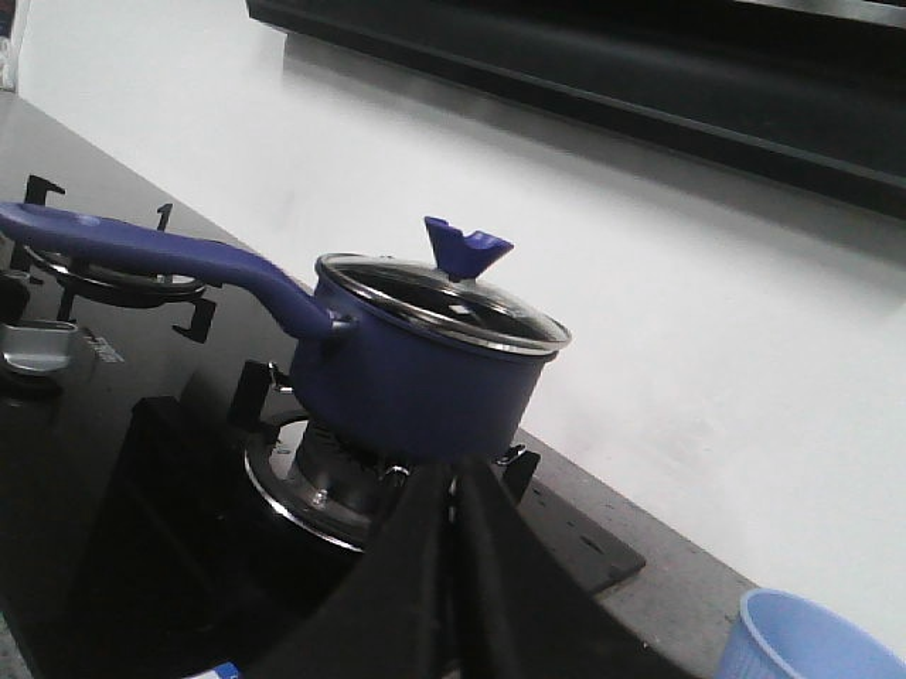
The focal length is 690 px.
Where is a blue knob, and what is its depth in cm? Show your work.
Pixel: (467, 252)
Opposite edges: (454, 280), (467, 235)
Size in the image = √((467 - 454)² + (280 - 235)²) = 47 px
Actual size ≈ 3.2 cm
Distance from the camera = focal length · actual size / size in the image = 690 · 3.2 / 47 = 47.0 cm
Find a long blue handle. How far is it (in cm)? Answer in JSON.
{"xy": [142, 252], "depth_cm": 28.9}
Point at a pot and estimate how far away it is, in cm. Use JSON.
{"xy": [418, 382], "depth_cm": 39.2}
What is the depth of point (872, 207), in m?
0.487
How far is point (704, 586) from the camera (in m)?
0.535
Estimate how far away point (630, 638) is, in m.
0.066
